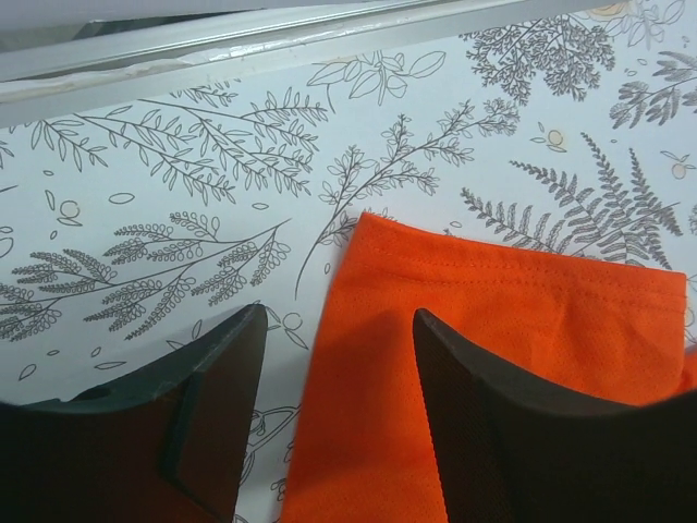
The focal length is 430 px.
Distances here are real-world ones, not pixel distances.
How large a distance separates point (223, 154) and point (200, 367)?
3.64 inches

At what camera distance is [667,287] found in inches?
7.69

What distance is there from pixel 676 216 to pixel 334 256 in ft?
0.573

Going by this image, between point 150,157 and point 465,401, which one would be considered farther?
point 150,157

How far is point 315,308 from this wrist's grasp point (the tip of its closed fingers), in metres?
0.012

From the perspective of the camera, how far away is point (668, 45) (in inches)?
8.57

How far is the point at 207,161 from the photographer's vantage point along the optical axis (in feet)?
0.508

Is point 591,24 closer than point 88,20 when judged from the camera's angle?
No

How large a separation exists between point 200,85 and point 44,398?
0.119 m

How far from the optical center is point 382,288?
0.165 meters

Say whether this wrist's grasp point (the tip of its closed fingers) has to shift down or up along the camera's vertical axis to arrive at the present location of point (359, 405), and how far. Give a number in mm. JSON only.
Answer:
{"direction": "down", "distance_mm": 34}

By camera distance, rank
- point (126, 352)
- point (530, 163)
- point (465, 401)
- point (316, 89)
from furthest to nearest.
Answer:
1. point (530, 163)
2. point (316, 89)
3. point (126, 352)
4. point (465, 401)

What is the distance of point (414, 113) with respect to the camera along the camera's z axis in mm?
177

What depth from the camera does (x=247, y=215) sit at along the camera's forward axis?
0.513 feet

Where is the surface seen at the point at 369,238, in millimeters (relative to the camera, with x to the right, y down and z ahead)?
(12, -11, 166)

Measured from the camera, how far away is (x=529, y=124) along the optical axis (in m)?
0.191

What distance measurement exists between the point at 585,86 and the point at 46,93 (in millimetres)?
227

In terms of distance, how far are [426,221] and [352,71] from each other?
0.068 metres

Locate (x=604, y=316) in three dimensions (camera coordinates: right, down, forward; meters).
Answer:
(0.116, 0.022, 0.186)

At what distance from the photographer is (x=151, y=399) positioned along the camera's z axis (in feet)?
0.227

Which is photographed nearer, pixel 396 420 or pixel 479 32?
pixel 396 420

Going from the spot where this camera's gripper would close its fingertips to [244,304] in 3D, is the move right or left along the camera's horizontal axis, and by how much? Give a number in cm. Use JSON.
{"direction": "left", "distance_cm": 3.3}

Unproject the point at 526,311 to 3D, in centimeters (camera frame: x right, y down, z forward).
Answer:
(7.8, 1.9, 17.8)

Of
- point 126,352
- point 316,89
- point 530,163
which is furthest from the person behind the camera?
point 530,163

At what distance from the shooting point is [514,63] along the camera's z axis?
7.59 inches

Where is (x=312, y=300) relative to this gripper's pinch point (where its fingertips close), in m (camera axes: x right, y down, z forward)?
(-0.009, -0.005, 0.010)
